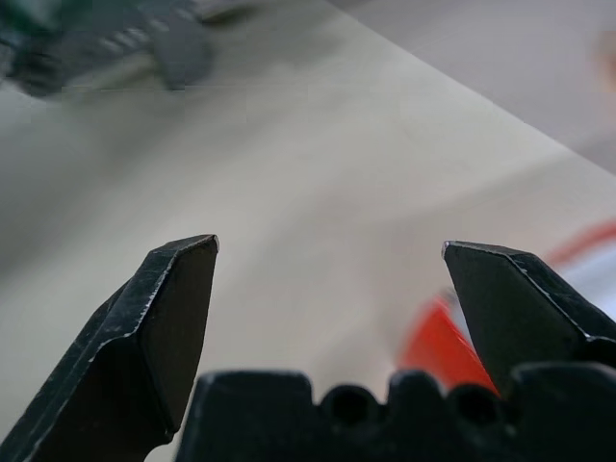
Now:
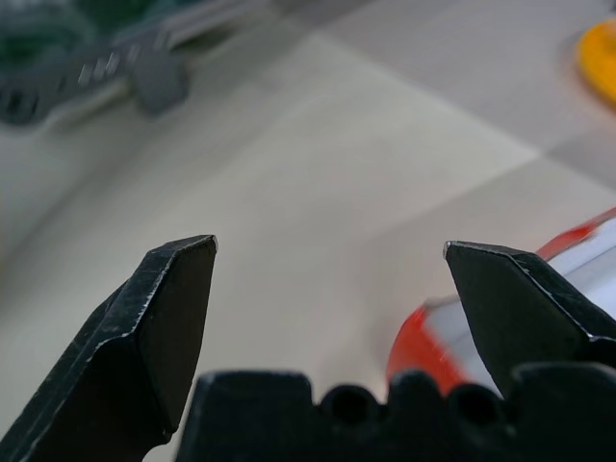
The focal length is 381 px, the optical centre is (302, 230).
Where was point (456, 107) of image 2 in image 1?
[485, 97]
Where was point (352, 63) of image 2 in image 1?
[380, 46]
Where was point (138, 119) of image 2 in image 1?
[161, 91]
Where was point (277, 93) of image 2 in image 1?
[302, 73]
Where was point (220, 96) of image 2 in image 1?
[245, 73]
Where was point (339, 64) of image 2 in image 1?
[367, 46]
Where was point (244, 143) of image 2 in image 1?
[267, 122]
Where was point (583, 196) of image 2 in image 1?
[611, 197]
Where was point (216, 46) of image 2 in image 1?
[242, 22]
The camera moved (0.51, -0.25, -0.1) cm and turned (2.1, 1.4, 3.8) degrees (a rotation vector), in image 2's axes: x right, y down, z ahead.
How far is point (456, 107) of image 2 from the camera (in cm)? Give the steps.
Same point in image 1: (485, 97)
Lens distortion: small
Without the rotation = (485, 97) rotated by (-2.1, -1.4, -3.8) degrees = (463, 103)
Disparity in x = 463 − 456 = 7 px, too small to triangulate
Depth by eye ≈ 27.8 cm
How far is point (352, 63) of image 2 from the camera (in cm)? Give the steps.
Same point in image 1: (380, 46)
Lens distortion: small
Without the rotation = (380, 46) rotated by (-2.1, -1.4, -3.8) degrees = (357, 59)
Disparity in x = 357 − 352 = 5 px, too small to triangulate
Depth by eye ≈ 32.3 cm
